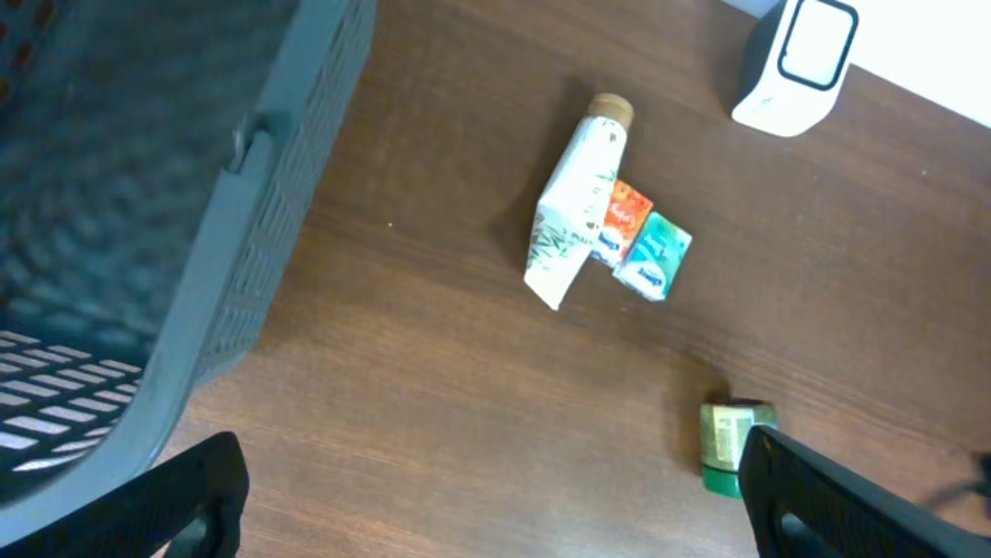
Prompt: What would the green packet @ column 652, row 264 measure tip to tip? Answer in millimetres. No need to be exact. Leave out the unit.
Response: 76

Prompt: What's the distance to the white barcode scanner @ column 796, row 53 from the camera position? Answer in millimetres. No need to be exact. Leave out the unit.
Response: 512

Prompt: Hey, how wide's the green packet @ column 652, row 264? Answer in millimetres. No need to be exact. Leave out the unit.
Response: 51

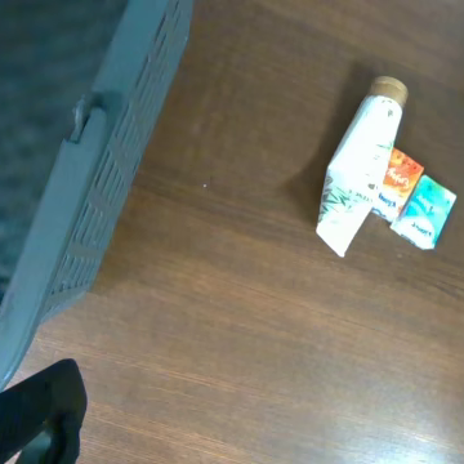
Prompt: What would the teal packet @ column 419, row 223 measure tip to tip? Answer in millimetres. No need to be exact. Leave out the unit.
Response: 77

Prompt: What's the distance to the teal packet @ column 419, row 223 from the camera position? Answer in millimetres. No need to be exact. Leave out the unit.
Response: 488

Prompt: Hey, how wide's the teal packet @ column 419, row 223? Answer in millimetres. No need to be exact. Leave out the unit.
Response: 52

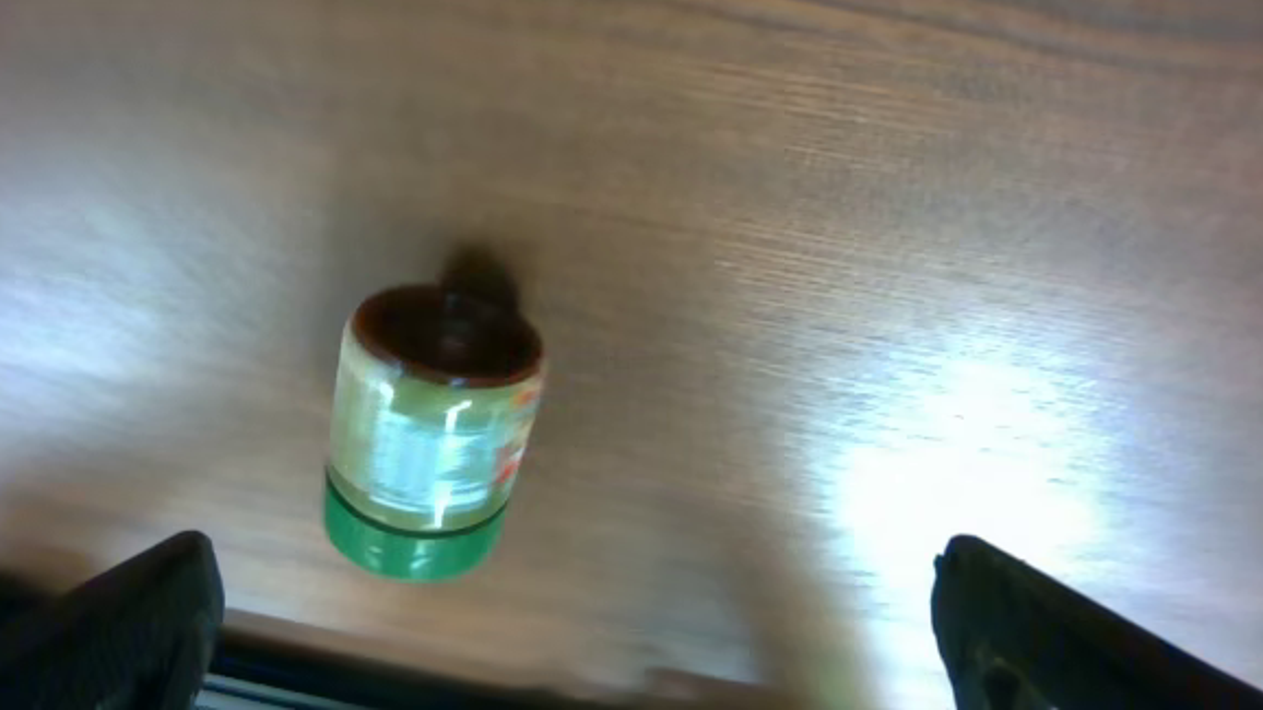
Prompt: What would the green-lidded jar @ column 435, row 400 measure tip to tip? Answer in millimetres. No need to be exact. Leave out the unit.
Response: 95

Prompt: What's the distance to the green-lidded jar @ column 435, row 400 from the camera position? Answer in millimetres. No need to be exact. Leave out the unit.
Response: 203

Prompt: Hey, how wide's the green-lidded jar @ column 435, row 400? Answer in millimetres. No need to be exact. Leave out the unit.
Response: 60

